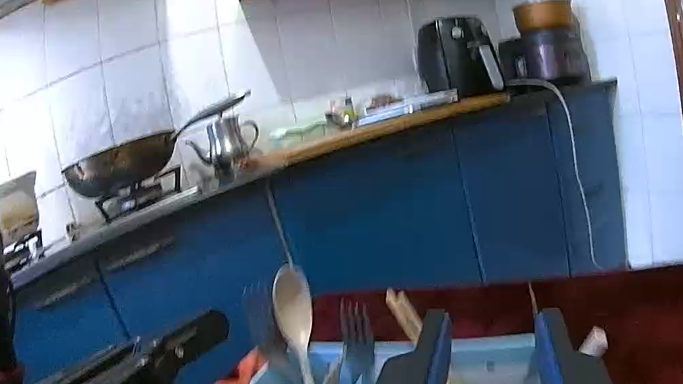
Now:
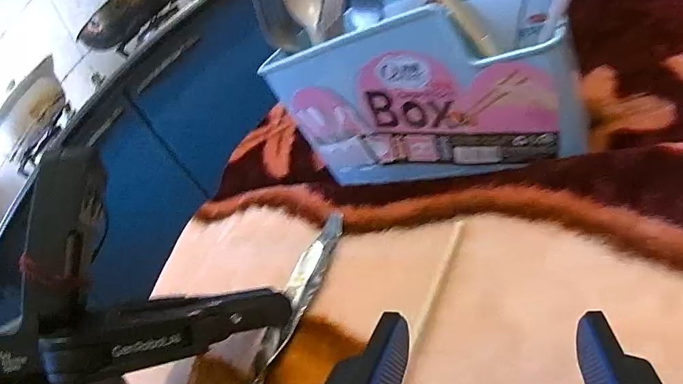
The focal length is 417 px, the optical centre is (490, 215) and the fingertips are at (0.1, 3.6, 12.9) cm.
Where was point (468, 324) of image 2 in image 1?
out of view
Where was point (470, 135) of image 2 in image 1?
out of view
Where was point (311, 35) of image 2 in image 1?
[301, 361]
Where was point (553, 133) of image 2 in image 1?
out of view
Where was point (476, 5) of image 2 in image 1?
[467, 381]
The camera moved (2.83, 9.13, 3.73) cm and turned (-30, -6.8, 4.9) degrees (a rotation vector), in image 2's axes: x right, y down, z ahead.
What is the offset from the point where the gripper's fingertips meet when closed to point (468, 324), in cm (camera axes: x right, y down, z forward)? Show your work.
In image 1: out of view, so can't triangulate
Estimated depth ≈ 18.4 cm
Right of the camera = (x − centre x) × depth / focal length = (468 − 490) × 18.4 / 417 = -1.0 cm
Down from the camera = (y − centre y) × depth / focal length = (324 − 215) × 18.4 / 417 = 4.8 cm
From the fingertips = (right, down, depth) − fingertips = (-1.0, 4.8, 18.4) − (0.1, 3.6, 12.9) = (-1.1, 1.2, 5.5) cm
Is that point where the fingertips would close? no
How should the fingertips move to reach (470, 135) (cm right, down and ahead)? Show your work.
In image 1: out of view, so can't triangulate
Estimated depth ≈ 23.5 cm
Right of the camera = (x − centre x) × depth / focal length = (470 − 490) × 23.5 / 417 = -1.1 cm
Down from the camera = (y − centre y) × depth / focal length = (135 − 215) × 23.5 / 417 = -4.5 cm
From the fingertips = (right, down, depth) − fingertips = (-1.1, -4.5, 23.5) − (0.1, 3.6, 12.9) = (-1.2, -8.1, 10.6) cm
Is that point where the fingertips would close? no
